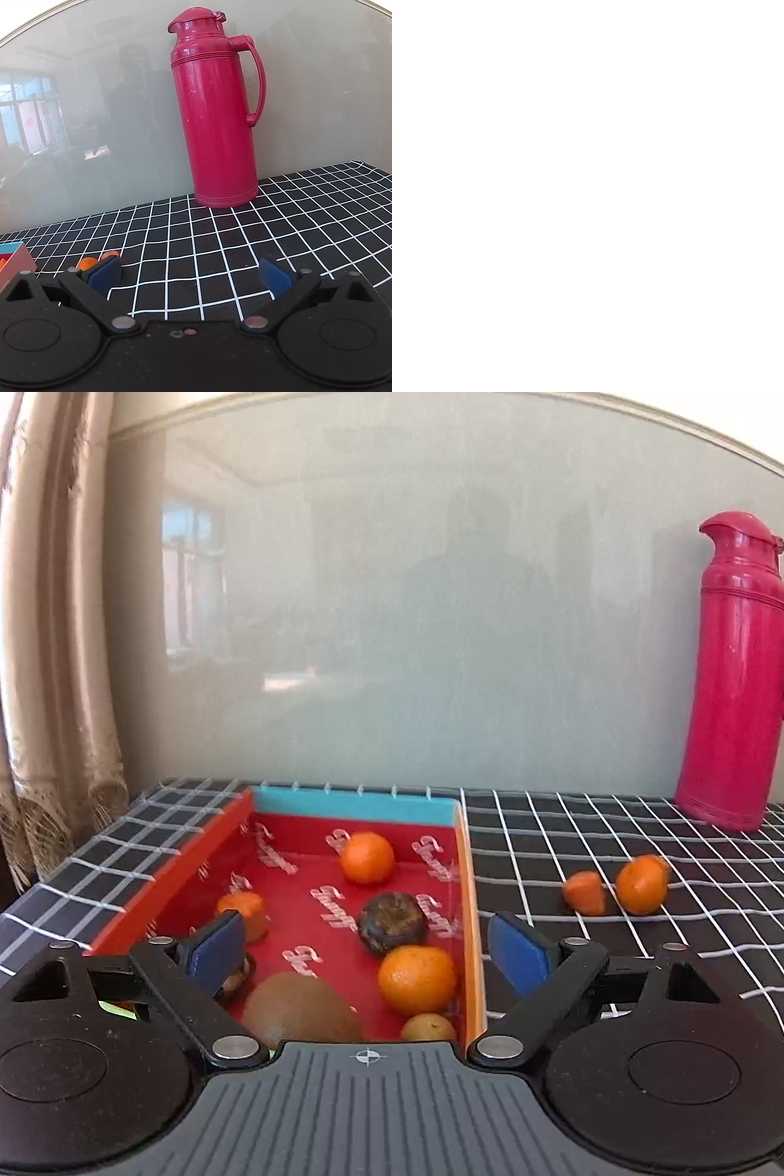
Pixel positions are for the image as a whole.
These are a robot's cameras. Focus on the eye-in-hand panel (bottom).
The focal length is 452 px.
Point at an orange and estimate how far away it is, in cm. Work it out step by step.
Pixel: (367, 857)
Endpoints: (338, 858), (395, 858)
Size in pixels = 395 - 338 = 57 px
True size ≈ 3.8 cm
Depth = focal length × true size / size in pixels = 452 × 3.8 / 57 = 30.1 cm
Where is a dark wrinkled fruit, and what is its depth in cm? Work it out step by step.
Pixel: (391, 922)
Endpoints: (358, 932), (423, 912)
Size in pixels = √((423 - 358)² + (932 - 912)²) = 68 px
True size ≈ 3.8 cm
Depth = focal length × true size / size in pixels = 452 × 3.8 / 68 = 25.3 cm
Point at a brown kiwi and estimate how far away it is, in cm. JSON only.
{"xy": [302, 1010], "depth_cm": 16.0}
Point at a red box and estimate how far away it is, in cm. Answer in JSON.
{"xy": [170, 869], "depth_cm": 22.9}
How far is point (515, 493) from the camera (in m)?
0.405
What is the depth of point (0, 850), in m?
0.504
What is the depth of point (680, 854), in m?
0.352
